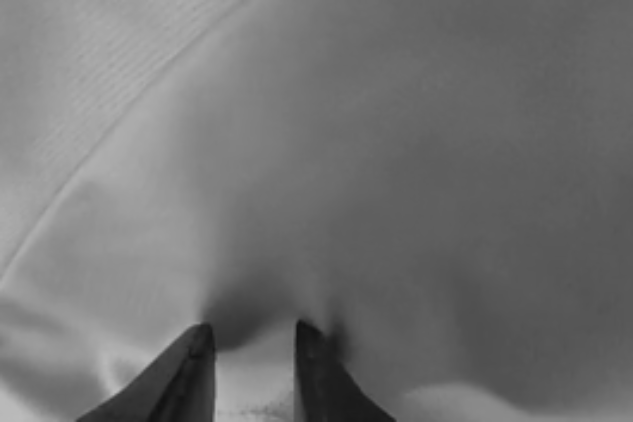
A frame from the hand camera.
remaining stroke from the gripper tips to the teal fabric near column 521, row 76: 0.8 cm
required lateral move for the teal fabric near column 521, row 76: right
